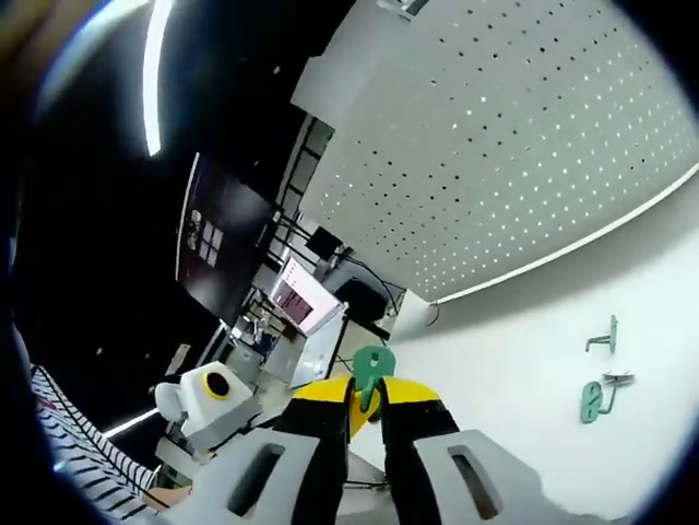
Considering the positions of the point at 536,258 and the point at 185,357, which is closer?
the point at 536,258

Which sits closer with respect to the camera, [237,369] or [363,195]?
[363,195]

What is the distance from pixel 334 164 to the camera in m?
0.33

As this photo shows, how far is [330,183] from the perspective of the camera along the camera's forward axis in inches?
14.43

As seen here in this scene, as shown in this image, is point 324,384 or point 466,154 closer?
point 324,384

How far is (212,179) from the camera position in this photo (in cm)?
52.1

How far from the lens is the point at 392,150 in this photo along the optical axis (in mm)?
277

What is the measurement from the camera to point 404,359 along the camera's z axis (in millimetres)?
494

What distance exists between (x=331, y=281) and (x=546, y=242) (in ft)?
9.08

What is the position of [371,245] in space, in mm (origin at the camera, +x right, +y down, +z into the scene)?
(17, -45, 452)

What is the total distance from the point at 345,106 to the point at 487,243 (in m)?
2.70

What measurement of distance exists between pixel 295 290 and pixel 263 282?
169.42 inches

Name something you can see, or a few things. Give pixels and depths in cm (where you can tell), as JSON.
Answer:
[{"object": "white table", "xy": [513, 361], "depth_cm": 25.3}, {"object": "loose metal hook", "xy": [613, 335]}, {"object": "monitor", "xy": [306, 310], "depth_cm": 83.1}, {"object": "small green mounting plate", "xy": [370, 365], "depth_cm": 12.4}]

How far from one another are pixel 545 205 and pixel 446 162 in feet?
0.49

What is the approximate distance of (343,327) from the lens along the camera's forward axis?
0.66 m

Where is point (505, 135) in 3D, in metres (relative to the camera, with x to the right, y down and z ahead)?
(0.162, -0.152, 0.194)

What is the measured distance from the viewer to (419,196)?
319mm

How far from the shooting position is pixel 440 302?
1.667 ft
